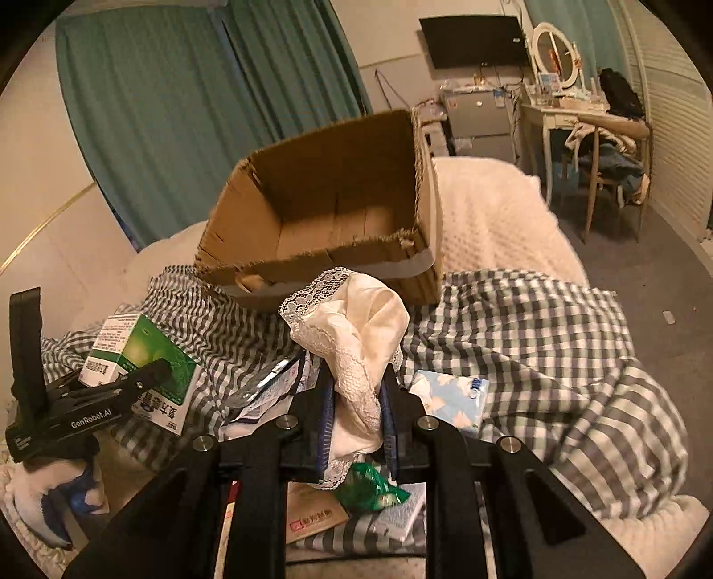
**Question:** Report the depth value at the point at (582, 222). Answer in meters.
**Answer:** Its depth is about 1.212 m.

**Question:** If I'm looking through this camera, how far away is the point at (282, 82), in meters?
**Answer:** 1.656 m or so.

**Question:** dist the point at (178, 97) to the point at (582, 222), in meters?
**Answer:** Best guess: 2.614 m.

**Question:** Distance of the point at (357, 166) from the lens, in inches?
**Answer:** Depth: 14.6 in.

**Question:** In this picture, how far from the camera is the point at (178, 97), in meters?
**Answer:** That's 1.082 m.

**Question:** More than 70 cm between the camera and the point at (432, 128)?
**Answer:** yes

